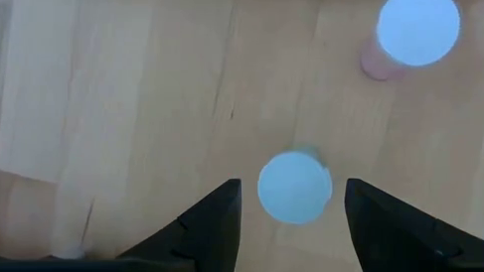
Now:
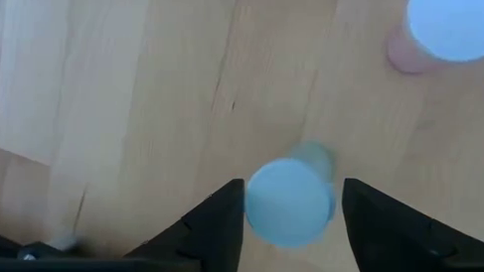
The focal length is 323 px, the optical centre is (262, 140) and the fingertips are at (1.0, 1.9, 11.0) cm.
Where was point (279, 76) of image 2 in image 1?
[271, 88]
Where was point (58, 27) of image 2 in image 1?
[62, 55]
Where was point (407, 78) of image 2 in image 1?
[379, 84]
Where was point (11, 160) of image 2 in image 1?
[15, 181]
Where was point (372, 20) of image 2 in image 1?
[346, 38]
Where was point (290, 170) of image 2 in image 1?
[295, 160]
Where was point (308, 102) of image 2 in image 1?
[297, 109]
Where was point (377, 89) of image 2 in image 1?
[354, 95]
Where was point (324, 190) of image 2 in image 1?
[324, 175]
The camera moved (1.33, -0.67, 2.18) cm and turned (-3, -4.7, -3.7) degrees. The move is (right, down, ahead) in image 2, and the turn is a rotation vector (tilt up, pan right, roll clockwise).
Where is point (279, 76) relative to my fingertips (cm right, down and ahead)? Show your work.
Same point in image 1: (271, 88)
Lens distortion: small
Corrected for the turn = (271, 88) rotated by (3, 4.7, 3.7) degrees = (302, 72)
Parallax in x = 302 − 279 = 23 px
Pixels from centre = 302 − 262 = 40 px
Depth = (focal length × move right − pixels from centre × move ahead) ÷ parallax = (323 × 1.33 − 40 × 2.18) ÷ 23 = (429.59 − 87.2) ÷ 23 = 342.39 ÷ 23 = 14.9 cm
Right of the camera = (x − centre x) × depth ÷ focal length = (279 − 262) × 14.9 ÷ 323 = 0.8 cm
Down from the camera = (y − centre y) × depth ÷ focal length = (76 − 140) × 14.9 ÷ 323 = -3.0 cm
From the fingertips = (right, down, depth) − fingertips = (0.8, -3.0, 14.9) − (1.0, 1.9, 11.0) = (-0.2, -4.9, 3.9) cm
Is that point where the fingertips would close? no
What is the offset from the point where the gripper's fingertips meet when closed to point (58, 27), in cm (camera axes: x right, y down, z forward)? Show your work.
Same point in image 1: (62, 55)
Lens distortion: small
Corrected for the turn = (62, 55) rotated by (3, 4.7, 3.7) degrees = (100, 29)
Parallax in x = 100 − 58 = 42 px
Pixels from centre = 100 − 262 = -162 px
Depth = (focal length × move right − pixels from centre × move ahead) ÷ parallax = (323 × 1.33 − (-162) × 2.18) ÷ 42 = (429.59 − (-353.16)) ÷ 42 = 782.75 ÷ 42 = 18.6 cm
Right of the camera ≈ -11.9 cm
Down from the camera ≈ -6.6 cm
From the fingertips = (right, down, depth) − fingertips = (-11.9, -6.6, 18.6) − (1.0, 1.9, 11.0) = (-12.9, -8.5, 7.6) cm
Is that point where the fingertips would close? no
